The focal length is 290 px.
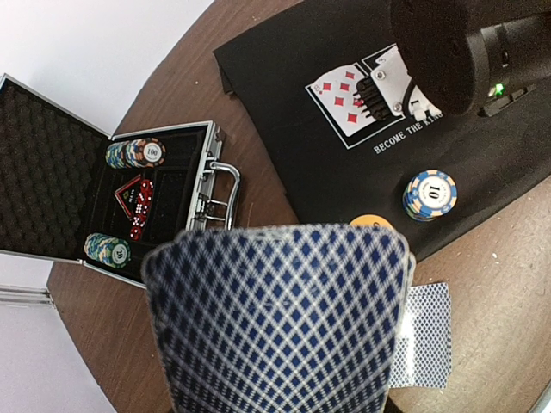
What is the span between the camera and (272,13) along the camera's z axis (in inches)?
14.86

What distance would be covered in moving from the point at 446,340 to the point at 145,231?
356 millimetres

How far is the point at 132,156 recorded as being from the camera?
350 mm

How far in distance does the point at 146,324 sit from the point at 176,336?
0.348 meters

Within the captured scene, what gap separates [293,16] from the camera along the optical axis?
1.129ft

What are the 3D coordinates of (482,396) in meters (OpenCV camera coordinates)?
(0.181, 0.165, 0.185)

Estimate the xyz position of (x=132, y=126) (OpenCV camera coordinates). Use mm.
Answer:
(-259, -152, 433)

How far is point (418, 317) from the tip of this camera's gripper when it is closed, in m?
0.179

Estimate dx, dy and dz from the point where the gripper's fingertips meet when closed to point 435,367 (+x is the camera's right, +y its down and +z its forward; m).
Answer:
(0.132, 0.083, 0.113)

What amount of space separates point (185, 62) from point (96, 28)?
0.549 feet

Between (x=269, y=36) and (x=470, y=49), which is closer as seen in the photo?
(x=470, y=49)

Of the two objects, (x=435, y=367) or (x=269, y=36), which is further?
(x=269, y=36)

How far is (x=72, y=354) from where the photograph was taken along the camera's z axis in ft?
1.362

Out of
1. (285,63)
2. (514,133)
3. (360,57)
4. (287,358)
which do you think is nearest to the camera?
(287,358)

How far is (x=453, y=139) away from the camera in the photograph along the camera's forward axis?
24.4cm

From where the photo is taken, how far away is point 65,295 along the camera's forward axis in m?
0.418

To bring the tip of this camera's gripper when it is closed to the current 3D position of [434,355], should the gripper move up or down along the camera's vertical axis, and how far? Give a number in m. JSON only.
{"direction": "down", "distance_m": 0.071}

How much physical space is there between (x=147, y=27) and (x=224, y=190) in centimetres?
35.0

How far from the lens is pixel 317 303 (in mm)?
48

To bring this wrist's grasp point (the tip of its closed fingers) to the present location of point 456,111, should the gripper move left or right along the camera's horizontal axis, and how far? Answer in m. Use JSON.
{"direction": "right", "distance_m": 0.067}

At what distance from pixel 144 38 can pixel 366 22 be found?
36.9 centimetres

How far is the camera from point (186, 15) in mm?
433

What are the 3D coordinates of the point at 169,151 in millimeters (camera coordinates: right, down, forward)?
(-156, -85, 367)

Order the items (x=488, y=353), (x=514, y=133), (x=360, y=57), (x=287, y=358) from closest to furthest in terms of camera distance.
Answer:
(x=287, y=358) < (x=488, y=353) < (x=514, y=133) < (x=360, y=57)

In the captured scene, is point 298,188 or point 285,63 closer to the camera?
point 298,188

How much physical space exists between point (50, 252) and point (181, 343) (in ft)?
1.341

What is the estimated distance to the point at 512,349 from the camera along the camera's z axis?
185mm
